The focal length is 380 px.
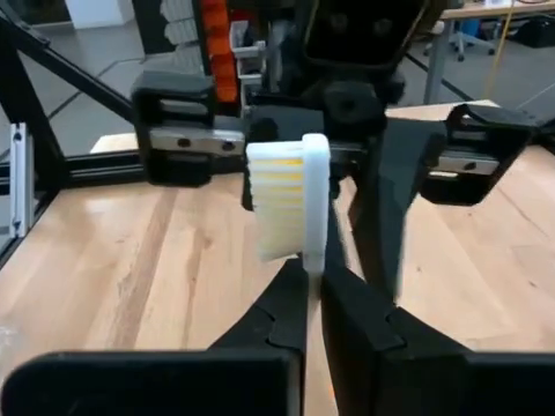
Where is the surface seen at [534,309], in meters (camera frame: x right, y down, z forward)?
(0.225, 0.088, 0.326)

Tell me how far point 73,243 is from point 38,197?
0.130 metres

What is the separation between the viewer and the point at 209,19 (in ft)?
7.556

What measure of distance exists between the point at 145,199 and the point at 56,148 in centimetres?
14.9

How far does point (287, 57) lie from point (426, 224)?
1.021ft

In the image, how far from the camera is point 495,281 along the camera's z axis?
0.355m

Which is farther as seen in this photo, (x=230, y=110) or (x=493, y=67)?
(x=493, y=67)

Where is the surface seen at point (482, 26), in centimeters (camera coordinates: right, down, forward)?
(206.9, -183.6, 376.9)

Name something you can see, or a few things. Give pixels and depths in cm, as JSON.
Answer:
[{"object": "white toothbrush", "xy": [290, 208], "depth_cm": 8.8}]

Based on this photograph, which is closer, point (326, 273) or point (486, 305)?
point (326, 273)

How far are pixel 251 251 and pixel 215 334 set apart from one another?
10.8 centimetres

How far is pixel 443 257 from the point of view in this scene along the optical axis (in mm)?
385

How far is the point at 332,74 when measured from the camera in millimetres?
175

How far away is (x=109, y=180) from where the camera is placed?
0.552 m

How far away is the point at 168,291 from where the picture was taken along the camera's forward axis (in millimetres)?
375

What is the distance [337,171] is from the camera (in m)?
0.188

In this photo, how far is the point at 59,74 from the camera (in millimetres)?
464

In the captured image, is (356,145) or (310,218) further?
(356,145)
